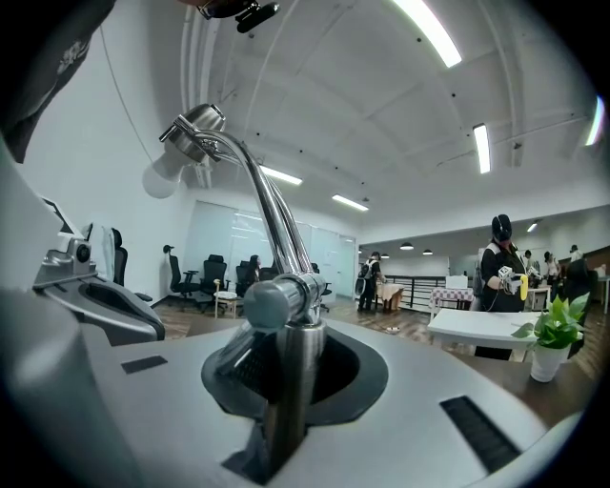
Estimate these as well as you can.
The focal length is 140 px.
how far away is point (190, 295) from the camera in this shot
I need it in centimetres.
Depth: 249.9 centimetres.

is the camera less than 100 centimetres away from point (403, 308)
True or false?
False

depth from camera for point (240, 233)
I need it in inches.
Close to 129.4 inches.

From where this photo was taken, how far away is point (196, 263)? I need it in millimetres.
The depth is 2768 millimetres.

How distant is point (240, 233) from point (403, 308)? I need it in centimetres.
Around 475.6 centimetres.

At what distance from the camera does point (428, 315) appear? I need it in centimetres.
Maybe 266.0 centimetres.

